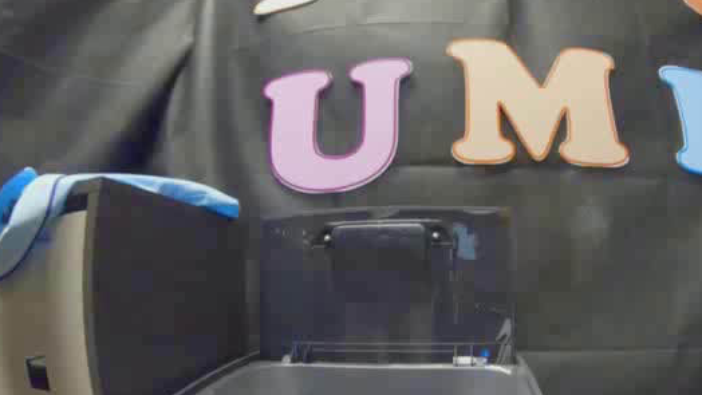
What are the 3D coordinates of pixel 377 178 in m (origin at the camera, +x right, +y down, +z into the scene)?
(0.046, -0.039, 0.799)

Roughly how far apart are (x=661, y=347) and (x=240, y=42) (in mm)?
1164

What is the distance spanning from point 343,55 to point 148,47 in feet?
1.495

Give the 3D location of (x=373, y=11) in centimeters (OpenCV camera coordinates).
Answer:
(1.9, -47.7, 89.7)

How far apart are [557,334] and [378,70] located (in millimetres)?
656

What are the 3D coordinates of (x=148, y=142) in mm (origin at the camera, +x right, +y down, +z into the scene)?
(-459, -164, 912)

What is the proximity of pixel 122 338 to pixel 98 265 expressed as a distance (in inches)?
3.18

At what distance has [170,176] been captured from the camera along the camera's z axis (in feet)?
2.992

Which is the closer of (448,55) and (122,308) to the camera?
(122,308)

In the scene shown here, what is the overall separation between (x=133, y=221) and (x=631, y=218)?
75.7cm

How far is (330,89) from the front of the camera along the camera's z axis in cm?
86.7

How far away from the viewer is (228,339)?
573 millimetres

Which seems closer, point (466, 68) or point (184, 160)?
point (466, 68)

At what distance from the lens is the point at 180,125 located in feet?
3.103

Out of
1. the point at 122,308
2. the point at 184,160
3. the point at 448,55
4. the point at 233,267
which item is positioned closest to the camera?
the point at 122,308

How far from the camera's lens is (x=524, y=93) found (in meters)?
0.748

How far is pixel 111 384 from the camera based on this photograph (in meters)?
0.314

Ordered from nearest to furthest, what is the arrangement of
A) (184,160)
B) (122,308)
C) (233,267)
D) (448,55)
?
(122,308), (233,267), (448,55), (184,160)

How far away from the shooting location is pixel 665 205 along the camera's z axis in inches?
26.01

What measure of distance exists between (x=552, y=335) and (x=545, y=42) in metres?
0.661

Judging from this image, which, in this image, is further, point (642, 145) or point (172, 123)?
point (172, 123)

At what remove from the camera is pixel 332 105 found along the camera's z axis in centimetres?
85.8

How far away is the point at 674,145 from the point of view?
68.4cm
